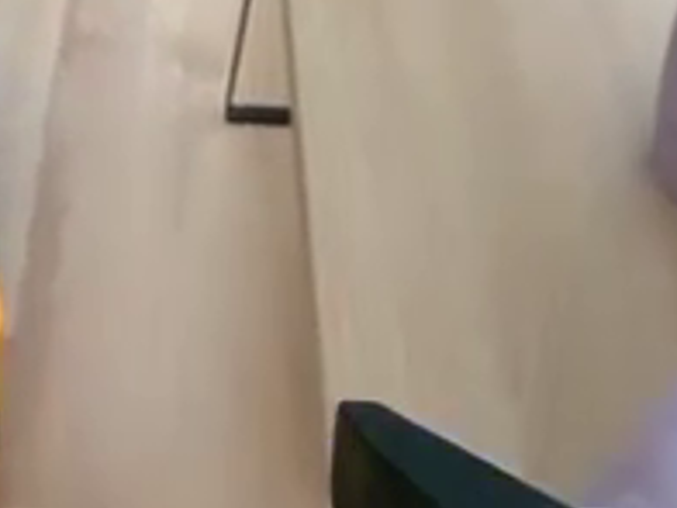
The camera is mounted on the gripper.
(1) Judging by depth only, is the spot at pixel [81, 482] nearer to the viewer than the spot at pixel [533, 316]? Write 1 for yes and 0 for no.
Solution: 0
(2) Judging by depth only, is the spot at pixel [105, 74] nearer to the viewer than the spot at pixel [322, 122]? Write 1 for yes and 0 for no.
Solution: 0
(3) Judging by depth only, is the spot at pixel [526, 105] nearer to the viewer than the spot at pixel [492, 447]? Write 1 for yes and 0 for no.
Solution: 0
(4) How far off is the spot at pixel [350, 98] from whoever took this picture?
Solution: I'd say 0.378 metres.
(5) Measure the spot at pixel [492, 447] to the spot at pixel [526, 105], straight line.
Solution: The distance is about 0.132 metres.
